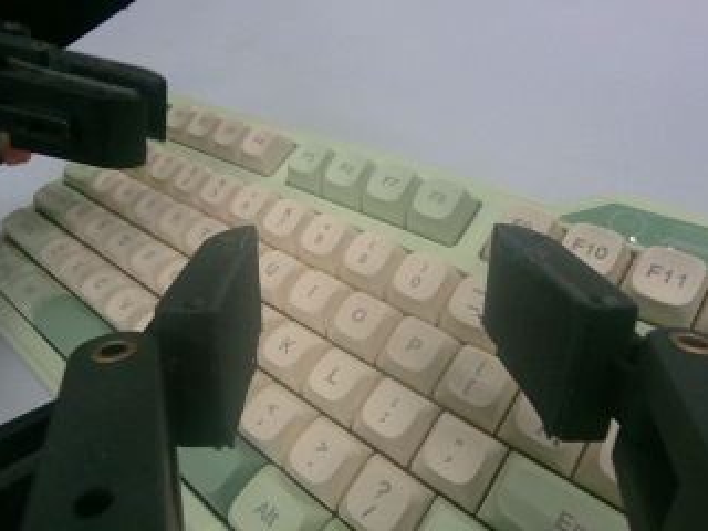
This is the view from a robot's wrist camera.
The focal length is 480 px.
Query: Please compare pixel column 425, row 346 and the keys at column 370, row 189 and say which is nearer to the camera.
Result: Should be pixel column 425, row 346.
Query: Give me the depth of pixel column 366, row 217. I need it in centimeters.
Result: It's 17.0 centimeters away.
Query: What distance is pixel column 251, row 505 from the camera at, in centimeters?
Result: Estimated at 11.9 centimeters.
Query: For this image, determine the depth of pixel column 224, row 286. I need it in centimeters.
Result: Pixel column 224, row 286 sits about 7.9 centimeters away.
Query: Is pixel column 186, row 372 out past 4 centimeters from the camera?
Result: yes
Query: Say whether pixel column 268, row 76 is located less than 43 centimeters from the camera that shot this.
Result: yes
